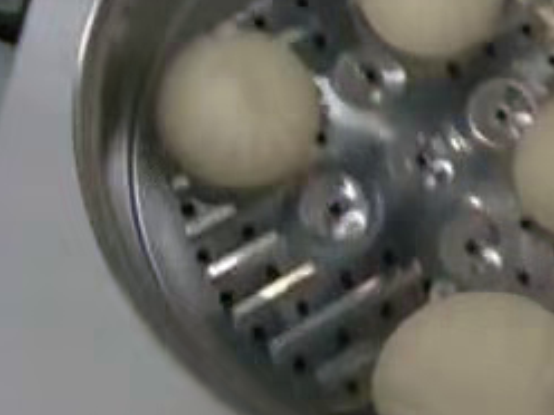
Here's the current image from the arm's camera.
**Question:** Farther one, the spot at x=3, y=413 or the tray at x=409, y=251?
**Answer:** The spot at x=3, y=413 is the farther one.

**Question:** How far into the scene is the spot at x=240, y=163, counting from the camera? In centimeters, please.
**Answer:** Maybe 35.1 cm.

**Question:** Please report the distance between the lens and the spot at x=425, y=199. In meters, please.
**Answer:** I'd say 0.372 m.

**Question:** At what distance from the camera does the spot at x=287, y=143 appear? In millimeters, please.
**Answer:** 351 mm.

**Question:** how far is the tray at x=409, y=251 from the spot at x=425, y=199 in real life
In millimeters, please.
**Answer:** 28 mm or so.

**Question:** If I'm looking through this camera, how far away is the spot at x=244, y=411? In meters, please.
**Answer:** I'd say 0.306 m.

